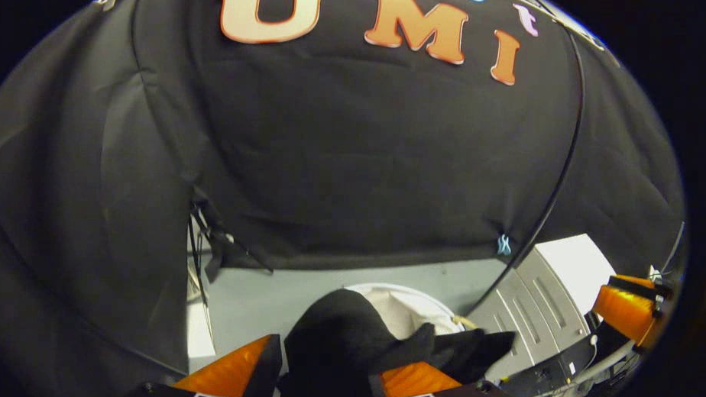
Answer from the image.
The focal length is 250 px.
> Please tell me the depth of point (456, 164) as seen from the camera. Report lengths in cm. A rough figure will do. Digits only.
82
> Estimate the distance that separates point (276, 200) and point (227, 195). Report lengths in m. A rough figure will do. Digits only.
0.18
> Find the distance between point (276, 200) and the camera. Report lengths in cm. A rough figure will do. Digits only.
81
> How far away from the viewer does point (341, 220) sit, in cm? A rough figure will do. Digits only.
90
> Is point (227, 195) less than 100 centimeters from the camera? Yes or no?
Yes
